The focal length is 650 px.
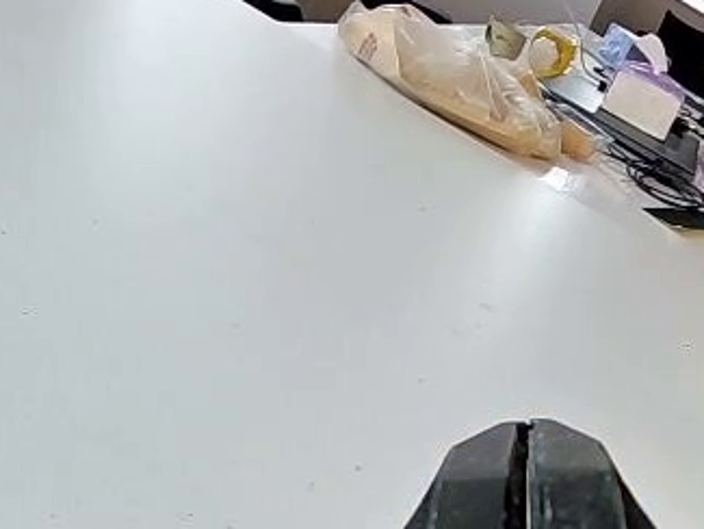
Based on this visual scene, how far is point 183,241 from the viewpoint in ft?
0.92

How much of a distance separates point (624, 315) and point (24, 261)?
0.985 feet

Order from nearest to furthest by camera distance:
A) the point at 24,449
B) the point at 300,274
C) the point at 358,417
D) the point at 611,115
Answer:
the point at 24,449 → the point at 358,417 → the point at 300,274 → the point at 611,115

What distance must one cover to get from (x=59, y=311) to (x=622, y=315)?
0.960 feet

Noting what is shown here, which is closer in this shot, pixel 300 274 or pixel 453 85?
pixel 300 274

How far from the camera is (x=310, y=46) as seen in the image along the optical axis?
58.5 cm

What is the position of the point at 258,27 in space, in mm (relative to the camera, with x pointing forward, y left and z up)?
(568, 62, 171)

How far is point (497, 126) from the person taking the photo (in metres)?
0.56

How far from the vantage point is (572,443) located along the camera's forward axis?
7.7 centimetres

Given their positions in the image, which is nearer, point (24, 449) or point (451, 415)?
point (24, 449)

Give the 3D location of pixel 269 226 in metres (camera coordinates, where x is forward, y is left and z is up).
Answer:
(0.315, 0.034, 0.015)

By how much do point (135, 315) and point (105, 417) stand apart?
0.05 meters

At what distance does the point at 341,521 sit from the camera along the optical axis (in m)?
0.18

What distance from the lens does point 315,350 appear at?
24.9cm

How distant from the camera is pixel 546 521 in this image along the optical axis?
6.2 centimetres

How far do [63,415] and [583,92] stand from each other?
859mm

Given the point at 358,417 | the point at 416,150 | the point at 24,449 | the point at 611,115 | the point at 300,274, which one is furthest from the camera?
the point at 611,115

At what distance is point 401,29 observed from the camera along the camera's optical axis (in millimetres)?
594

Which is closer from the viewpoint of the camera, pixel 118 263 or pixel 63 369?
pixel 63 369

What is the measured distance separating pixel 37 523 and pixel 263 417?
67 millimetres

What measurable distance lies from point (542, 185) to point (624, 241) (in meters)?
0.08

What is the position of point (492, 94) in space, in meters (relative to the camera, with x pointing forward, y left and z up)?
(0.584, -0.120, 0.143)

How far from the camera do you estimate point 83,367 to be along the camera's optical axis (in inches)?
8.13
